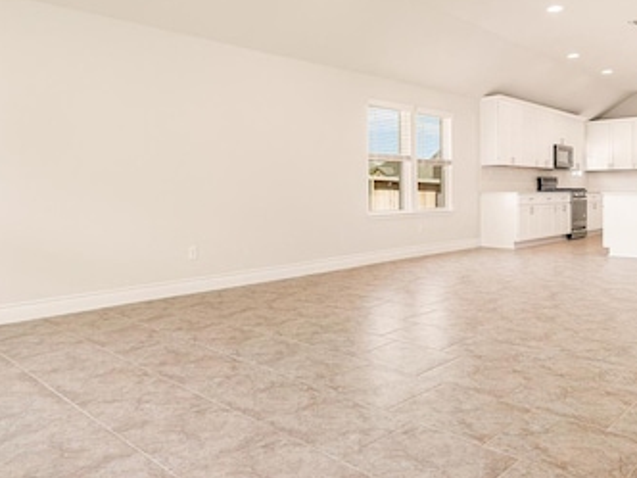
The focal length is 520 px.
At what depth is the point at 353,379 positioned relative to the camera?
9.73 ft

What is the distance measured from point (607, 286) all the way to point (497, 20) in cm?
343

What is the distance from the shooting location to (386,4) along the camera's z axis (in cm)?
574

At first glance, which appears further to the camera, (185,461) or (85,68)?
(85,68)

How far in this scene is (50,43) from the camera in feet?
14.5

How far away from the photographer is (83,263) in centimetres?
476

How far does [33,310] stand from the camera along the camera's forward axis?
14.7 feet

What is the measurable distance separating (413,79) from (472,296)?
13.0 feet

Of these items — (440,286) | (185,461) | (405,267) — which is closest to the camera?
(185,461)

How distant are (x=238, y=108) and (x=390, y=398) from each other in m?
4.03

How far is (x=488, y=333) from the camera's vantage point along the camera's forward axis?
3.81 metres

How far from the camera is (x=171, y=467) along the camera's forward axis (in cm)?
208

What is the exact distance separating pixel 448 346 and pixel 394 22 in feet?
13.9

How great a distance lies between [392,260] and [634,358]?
4.60 meters

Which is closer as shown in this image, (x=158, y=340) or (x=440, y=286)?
(x=158, y=340)

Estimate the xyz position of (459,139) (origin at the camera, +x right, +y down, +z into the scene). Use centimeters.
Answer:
(242, -173, 884)

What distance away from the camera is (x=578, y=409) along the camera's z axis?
250 centimetres

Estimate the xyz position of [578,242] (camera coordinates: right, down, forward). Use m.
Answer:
(5.01, 0.04, 10.03)

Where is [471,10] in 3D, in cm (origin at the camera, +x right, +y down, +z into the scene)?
(180, -271, 596)

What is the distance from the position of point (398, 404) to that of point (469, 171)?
7181 millimetres

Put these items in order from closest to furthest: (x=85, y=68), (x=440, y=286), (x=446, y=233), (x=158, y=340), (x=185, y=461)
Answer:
(x=185, y=461), (x=158, y=340), (x=85, y=68), (x=440, y=286), (x=446, y=233)

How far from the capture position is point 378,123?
7590mm

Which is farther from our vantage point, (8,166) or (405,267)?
(405,267)
